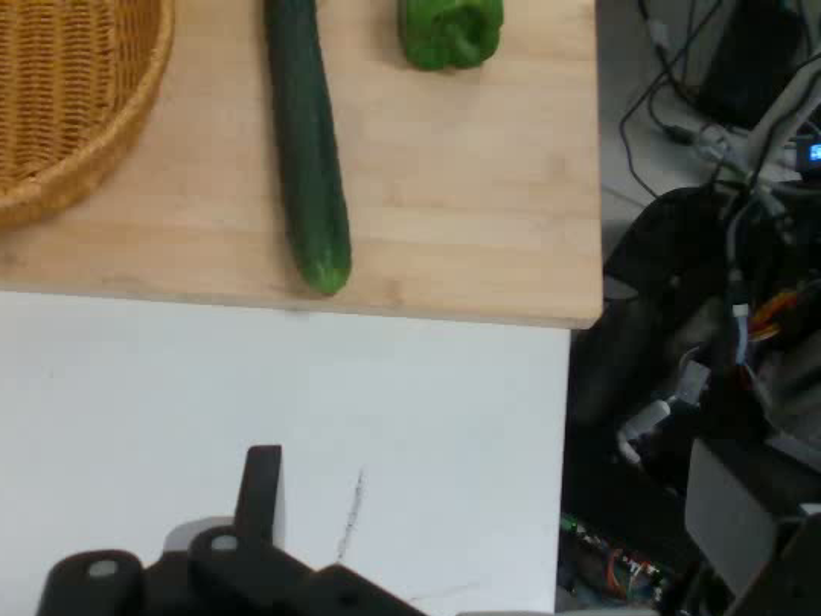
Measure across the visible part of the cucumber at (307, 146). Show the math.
True size ~ 3.7 cm
Edges: (278, 150), (336, 143)
Size in pixels = sqrt((336 - 278)**2 + (150 - 143)**2) = 58 px
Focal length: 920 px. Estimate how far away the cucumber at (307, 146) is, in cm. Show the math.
Depth = focal length * true size / size in pixels = 920 * 3.7 / 58 = 58.7 cm
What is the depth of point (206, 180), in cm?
60.2
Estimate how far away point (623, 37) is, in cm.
135.6
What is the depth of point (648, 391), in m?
1.04
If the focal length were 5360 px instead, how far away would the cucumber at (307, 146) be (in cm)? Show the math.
Depth = focal length * true size / size in pixels = 5360 * 3.7 / 58 = 341.9 cm
